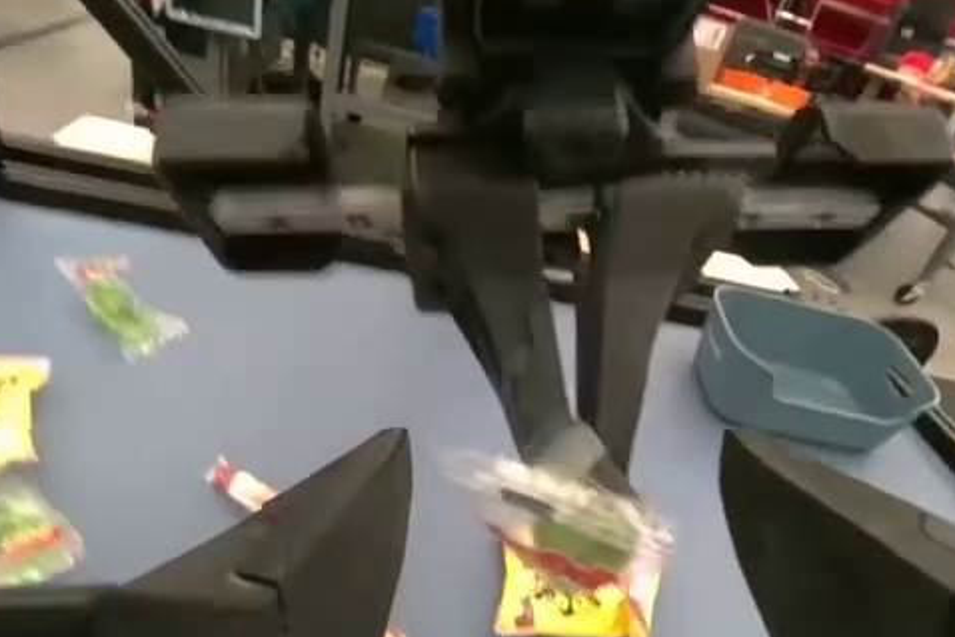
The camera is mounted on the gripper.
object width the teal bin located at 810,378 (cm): 16.3
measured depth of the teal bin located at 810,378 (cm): 51.4
